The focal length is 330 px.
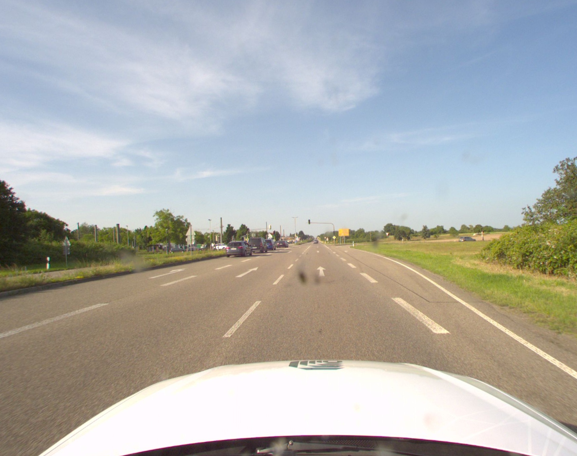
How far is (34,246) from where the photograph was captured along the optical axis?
126 ft

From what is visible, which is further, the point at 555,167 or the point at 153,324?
the point at 555,167

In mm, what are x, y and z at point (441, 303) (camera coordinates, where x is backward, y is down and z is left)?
(-7124, 1701, -3501)

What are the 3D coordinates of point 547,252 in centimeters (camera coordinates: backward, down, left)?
(-1148, 90, -972)

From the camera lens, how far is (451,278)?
447 inches

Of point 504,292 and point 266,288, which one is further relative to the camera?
point 266,288

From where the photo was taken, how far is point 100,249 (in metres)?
45.0

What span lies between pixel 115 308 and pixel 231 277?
242 inches

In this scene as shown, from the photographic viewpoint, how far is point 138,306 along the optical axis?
311 inches

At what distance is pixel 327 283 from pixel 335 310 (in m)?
4.13

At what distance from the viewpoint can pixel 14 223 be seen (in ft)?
97.3

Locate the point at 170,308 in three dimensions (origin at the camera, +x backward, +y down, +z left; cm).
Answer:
(-747, 179, 261)

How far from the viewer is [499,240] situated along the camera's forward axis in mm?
14321

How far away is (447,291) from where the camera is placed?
8660mm

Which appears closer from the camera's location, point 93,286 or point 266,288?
point 266,288

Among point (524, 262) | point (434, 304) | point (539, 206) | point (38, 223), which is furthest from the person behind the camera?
point (38, 223)

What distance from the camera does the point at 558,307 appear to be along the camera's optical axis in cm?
612

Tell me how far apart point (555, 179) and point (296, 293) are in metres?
21.8

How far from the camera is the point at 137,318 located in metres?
6.63

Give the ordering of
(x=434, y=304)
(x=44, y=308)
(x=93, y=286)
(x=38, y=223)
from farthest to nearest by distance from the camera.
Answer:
(x=38, y=223), (x=93, y=286), (x=44, y=308), (x=434, y=304)

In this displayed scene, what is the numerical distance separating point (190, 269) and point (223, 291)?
829 cm

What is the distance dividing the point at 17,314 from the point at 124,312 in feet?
7.41

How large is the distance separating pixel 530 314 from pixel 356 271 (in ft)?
28.1
